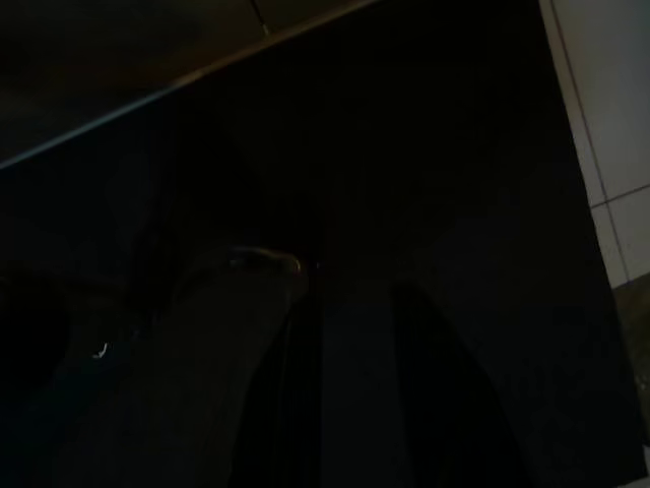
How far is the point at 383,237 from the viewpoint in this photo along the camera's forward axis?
60.3 centimetres

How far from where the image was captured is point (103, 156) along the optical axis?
0.600m

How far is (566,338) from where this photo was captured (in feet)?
1.946

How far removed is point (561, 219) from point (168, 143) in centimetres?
58.0

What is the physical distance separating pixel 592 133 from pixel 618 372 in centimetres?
34.8

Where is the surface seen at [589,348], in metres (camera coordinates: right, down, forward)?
(0.392, 0.164, 0.592)

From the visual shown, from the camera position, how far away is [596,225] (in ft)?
1.901

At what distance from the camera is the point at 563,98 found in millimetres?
566

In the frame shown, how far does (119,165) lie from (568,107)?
2.126 feet

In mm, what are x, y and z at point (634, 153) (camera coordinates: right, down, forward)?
(435, -115, 564)

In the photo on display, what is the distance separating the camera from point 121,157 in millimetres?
600

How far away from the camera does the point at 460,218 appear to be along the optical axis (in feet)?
1.943

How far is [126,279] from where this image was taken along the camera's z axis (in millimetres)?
625

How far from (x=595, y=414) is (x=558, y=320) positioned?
0.152 meters

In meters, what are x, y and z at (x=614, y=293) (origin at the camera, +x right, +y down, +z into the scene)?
(0.426, 0.083, 0.588)

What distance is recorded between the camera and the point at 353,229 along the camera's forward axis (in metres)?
0.606

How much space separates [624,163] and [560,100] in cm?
12.5

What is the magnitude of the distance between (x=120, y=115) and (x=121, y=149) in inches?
1.93
